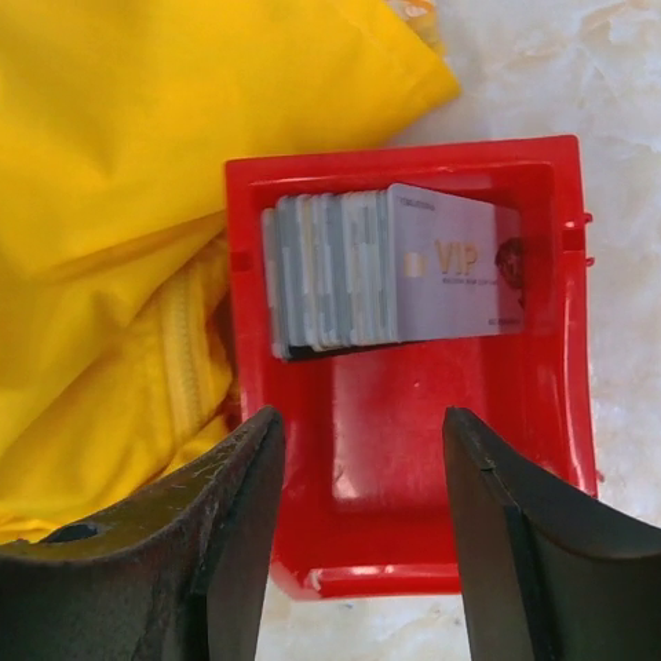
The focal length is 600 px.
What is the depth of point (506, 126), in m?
0.27
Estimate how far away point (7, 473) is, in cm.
21.4
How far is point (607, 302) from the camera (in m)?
0.27
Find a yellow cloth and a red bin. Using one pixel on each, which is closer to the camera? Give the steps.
Yellow cloth: at (22, 127), depth ≈ 21.3 cm
Red bin: at (362, 544), depth ≈ 25.9 cm
Depths: 21.3 < 25.9
Answer: yellow cloth
